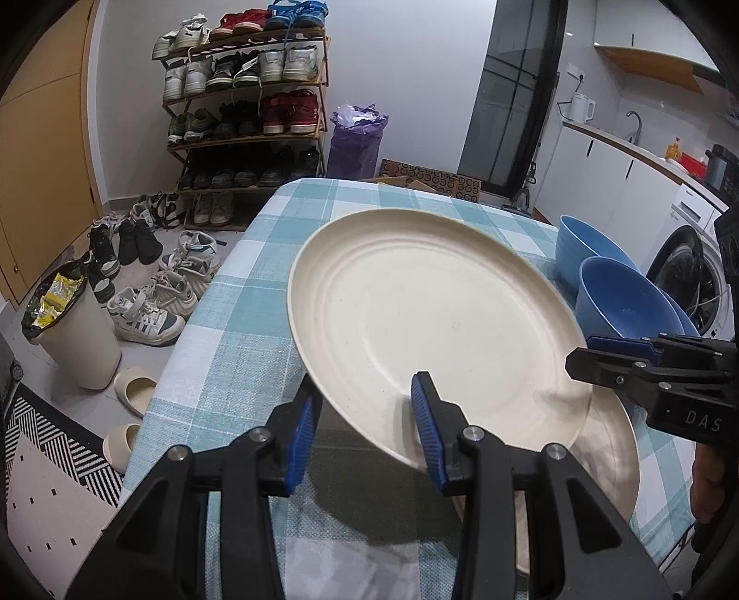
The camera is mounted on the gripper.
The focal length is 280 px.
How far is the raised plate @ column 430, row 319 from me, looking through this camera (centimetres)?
The estimated depth of the raised plate @ column 430, row 319 from the camera is 16.8 cm.
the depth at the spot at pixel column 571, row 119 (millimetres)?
The spot at pixel column 571, row 119 lies at roughly 1295 mm from the camera.
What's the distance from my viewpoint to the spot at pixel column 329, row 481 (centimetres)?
From where the picture was taken, the spot at pixel column 329, row 481 is about 14.9 cm away.
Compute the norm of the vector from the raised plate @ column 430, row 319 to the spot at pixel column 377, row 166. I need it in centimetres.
The Euclidean distance from the raised plate @ column 430, row 319 to the spot at pixel column 377, row 166 measures 120.8 cm.
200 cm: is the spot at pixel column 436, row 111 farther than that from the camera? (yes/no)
no
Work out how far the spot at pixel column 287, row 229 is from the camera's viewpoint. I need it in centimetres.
Looking through the camera, the spot at pixel column 287, row 229 is about 35.6 cm away.
